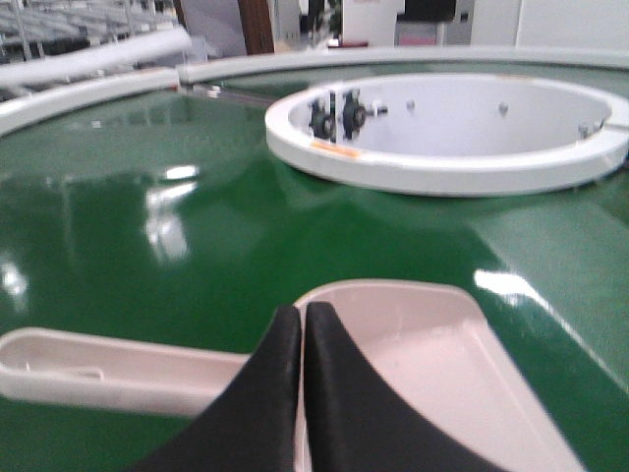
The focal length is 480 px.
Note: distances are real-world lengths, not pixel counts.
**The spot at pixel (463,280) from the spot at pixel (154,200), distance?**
I'd say 38.4 cm.

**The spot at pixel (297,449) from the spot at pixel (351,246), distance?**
I'd say 25.8 cm.

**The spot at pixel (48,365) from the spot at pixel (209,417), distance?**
I'd say 19.2 cm.

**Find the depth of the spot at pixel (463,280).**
Around 42.0 cm.

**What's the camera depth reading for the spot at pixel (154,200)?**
I'd say 60.9 cm.

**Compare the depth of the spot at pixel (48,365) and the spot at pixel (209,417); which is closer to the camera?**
The spot at pixel (209,417), it seems.

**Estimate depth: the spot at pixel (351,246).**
48.4 cm, roughly.

